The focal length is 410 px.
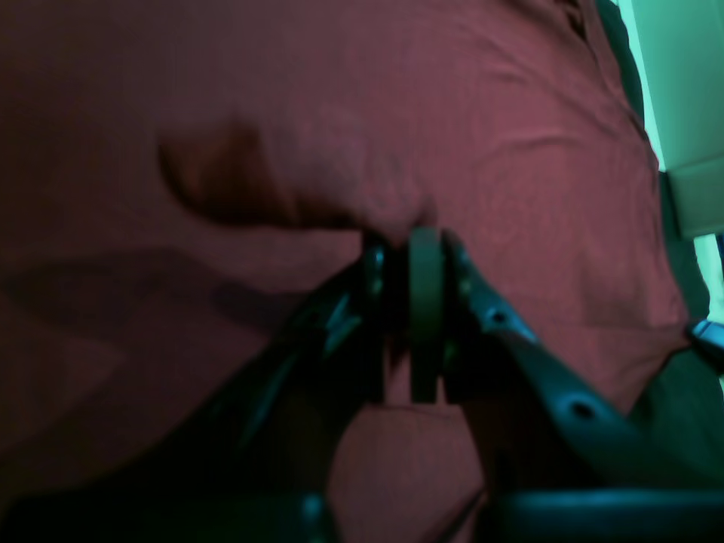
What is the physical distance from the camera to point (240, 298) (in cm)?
18.7

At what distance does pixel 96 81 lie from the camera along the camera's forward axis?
0.173 metres

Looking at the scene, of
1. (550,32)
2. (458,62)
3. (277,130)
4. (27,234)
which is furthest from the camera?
(550,32)

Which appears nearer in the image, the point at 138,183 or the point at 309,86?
the point at 138,183

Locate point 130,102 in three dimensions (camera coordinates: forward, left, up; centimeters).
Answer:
(17.8, 9.3, 6.9)

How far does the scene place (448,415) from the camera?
243 millimetres

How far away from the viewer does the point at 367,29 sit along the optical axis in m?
0.268

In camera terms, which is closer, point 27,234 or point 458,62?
point 27,234

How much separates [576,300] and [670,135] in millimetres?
482

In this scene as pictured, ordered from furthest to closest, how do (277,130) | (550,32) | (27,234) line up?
(550,32) > (277,130) > (27,234)

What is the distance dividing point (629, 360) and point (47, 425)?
17.98 inches

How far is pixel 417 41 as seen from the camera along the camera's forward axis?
0.971ft

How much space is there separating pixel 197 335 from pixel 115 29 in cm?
13.0

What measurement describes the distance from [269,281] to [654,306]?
48.0cm

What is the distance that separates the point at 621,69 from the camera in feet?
1.810

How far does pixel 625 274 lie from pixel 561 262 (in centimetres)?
13.7

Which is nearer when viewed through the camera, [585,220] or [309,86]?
[309,86]

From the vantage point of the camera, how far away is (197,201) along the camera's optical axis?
0.606 feet

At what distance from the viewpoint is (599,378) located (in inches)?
13.94

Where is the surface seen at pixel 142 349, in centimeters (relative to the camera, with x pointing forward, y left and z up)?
(16.3, 8.1, -2.9)

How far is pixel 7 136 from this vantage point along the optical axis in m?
0.154

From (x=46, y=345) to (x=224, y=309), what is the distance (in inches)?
2.29

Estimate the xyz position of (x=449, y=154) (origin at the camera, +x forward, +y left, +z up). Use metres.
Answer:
(0.293, -0.064, 0.085)
